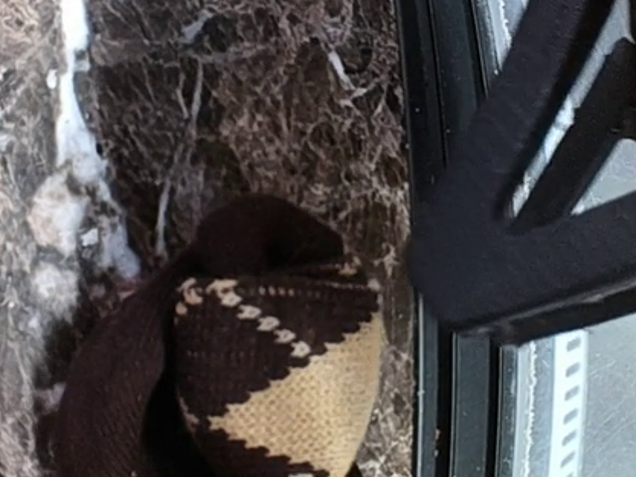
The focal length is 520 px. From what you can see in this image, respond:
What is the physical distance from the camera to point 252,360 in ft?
0.246

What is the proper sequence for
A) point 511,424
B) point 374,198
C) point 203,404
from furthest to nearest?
point 511,424
point 374,198
point 203,404

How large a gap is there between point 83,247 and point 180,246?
0.020 meters

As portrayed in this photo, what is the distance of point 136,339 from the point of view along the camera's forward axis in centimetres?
7.8

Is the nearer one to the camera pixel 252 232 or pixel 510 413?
pixel 252 232

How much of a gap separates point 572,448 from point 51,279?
22.9 cm

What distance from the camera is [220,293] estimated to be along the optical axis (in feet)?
0.246

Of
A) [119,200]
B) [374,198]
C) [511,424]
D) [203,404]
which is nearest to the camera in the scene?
[203,404]

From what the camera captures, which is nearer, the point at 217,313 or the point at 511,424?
the point at 217,313

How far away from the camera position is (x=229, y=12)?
114 mm

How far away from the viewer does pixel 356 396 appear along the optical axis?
0.082 meters

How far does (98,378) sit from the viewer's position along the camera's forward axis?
7.6 cm

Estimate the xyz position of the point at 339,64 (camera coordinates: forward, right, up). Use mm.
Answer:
(136, 6, 47)

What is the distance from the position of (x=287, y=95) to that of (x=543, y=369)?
0.487 ft

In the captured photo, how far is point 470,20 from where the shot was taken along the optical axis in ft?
0.598

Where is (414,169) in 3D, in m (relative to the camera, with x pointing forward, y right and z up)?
(0.152, 0.028, 0.020)

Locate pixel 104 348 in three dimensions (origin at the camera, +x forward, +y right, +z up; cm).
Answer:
(7.8, -3.4, -1.8)

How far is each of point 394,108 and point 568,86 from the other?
8.8 cm

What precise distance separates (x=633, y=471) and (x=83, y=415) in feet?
1.156

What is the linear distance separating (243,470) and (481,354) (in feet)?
0.383

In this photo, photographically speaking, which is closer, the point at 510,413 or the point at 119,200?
the point at 119,200

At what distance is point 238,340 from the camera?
0.245 ft

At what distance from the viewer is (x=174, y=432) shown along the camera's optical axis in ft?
0.283
